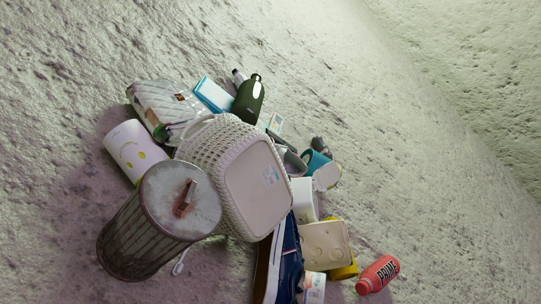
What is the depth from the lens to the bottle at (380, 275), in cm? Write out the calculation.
Edge pixels: (357, 293), (396, 259)
Real span across the line of sight ≈ 13.5 cm
Span in pixels = √((396 − 357)² + (293 − 259)²) = 52 px
Focal length ≈ 390 px
Depth = focal length × real span / span in pixels = 390 × 13.5 / 52 = 101.2 cm
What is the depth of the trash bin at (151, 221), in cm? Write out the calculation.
Edge pixels: (98, 259), (211, 179)
Real span across the line of sight ≈ 21.8 cm
Span in pixels = √((211 − 98)² + (259 − 179)²) = 138 px
Depth = focal length × real span / span in pixels = 390 × 21.8 / 138 = 61.6 cm
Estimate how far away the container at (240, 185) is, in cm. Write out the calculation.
Edge pixels: (200, 116), (269, 234)
Real span across the line of sight ≈ 26.4 cm
Span in pixels = √((269 − 200)² + (234 − 116)²) = 137 px
Depth = focal length × real span / span in pixels = 390 × 26.4 / 137 = 75.2 cm
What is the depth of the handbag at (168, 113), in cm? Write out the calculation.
Edge pixels: (127, 87), (178, 142)
Real span across the line of sight ≈ 15.8 cm
Span in pixels = √((178 − 127)² + (142 − 87)²) = 75 px
Depth = focal length × real span / span in pixels = 390 × 15.8 / 75 = 82.2 cm
